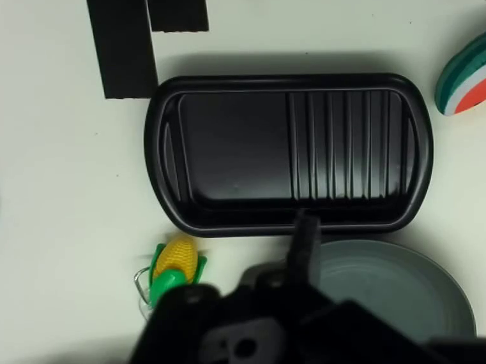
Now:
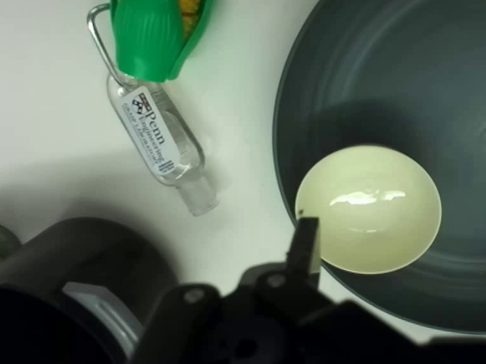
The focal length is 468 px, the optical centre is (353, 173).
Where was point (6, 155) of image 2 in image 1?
[70, 335]
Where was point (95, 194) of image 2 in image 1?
[123, 356]
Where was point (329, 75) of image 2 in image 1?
hidden
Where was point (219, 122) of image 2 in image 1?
hidden
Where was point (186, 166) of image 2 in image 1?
hidden
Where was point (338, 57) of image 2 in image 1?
hidden
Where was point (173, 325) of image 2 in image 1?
on the gripper
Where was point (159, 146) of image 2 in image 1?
hidden
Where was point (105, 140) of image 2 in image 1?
[133, 327]
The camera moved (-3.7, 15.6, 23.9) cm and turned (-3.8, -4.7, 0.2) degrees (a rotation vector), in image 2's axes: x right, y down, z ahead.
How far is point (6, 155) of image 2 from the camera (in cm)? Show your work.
In image 1: (70, 335)
Lens distortion: small
Without the rotation = (70, 335) rotated by (3.8, 4.7, -0.2) degrees = (125, 296)
Shift in y = 296 − 155 = 141 px
Pixels from centre = 296 − 173 = 123 px
Depth = (focal length × move down − pixels from centre × move ahead) ÷ shift = (468 × 15.6 − 123 × 23.9) ÷ 141 = (7300.8 − 2939.7) ÷ 141 = 4361.1 ÷ 141 = 30.9 cm
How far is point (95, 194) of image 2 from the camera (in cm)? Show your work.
In image 1: (123, 356)
Lens distortion: small
Without the rotation = (123, 356) rotated by (3.8, 4.7, -0.2) degrees = (174, 316)
Shift in y = 316 − 194 = 122 px
Pixels from centre = 316 − 173 = 143 px
Depth = (focal length × move down − pixels from centre × move ahead) ÷ shift = (468 × 15.6 − 143 × 23.9) ÷ 122 = (7300.8 − 3417.7) ÷ 122 = 3883.1 ÷ 122 = 31.8 cm
